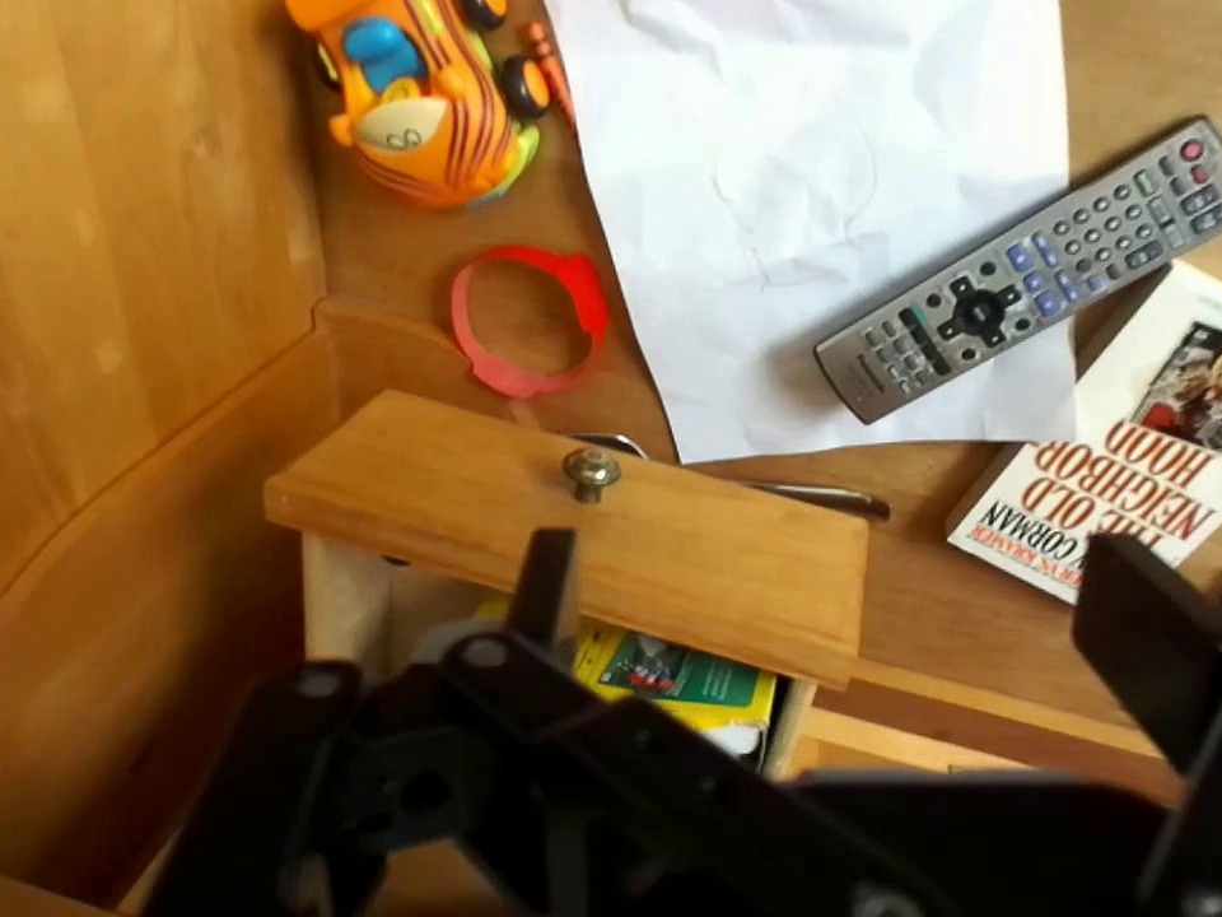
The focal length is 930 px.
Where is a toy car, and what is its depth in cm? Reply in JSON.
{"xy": [441, 135], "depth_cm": 41.7}
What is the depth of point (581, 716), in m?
0.096
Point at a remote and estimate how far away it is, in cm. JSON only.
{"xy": [1170, 199], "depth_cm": 39.8}
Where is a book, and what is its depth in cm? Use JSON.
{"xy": [1216, 383], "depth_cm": 43.1}
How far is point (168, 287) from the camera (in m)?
0.417
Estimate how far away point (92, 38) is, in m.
0.347
